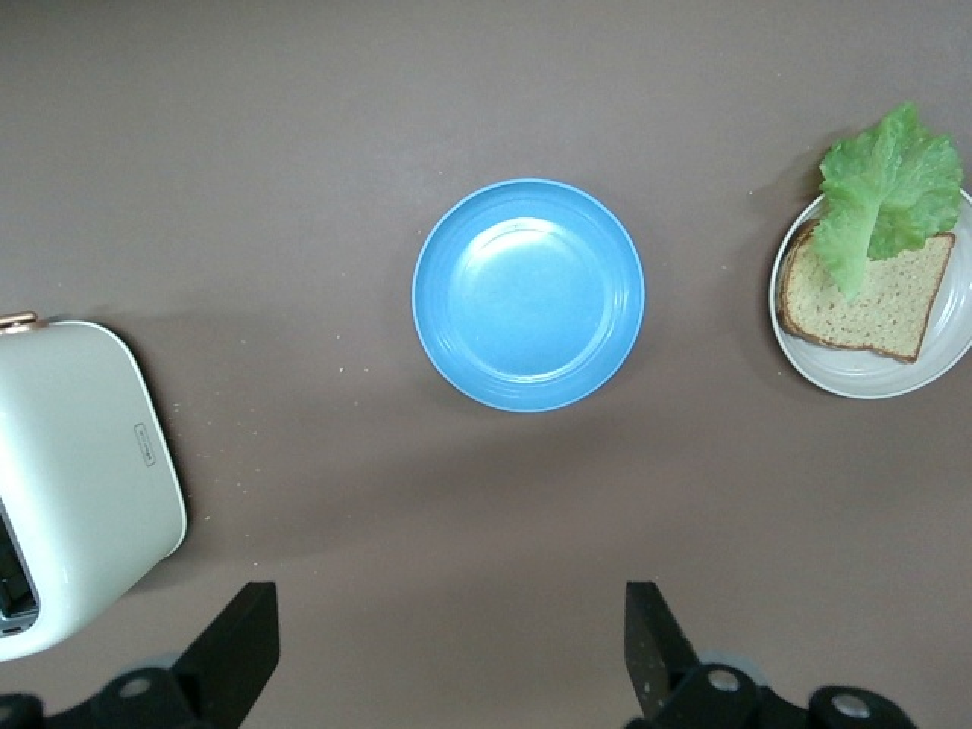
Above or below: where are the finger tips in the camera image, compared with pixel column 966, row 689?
above
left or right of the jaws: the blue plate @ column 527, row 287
right
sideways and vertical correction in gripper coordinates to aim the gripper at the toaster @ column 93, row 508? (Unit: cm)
left: 28.2cm / down: 6.2cm
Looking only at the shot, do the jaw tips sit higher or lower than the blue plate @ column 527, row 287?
lower
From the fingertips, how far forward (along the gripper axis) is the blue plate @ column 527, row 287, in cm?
36.3cm
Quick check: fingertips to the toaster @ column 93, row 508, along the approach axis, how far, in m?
0.259m
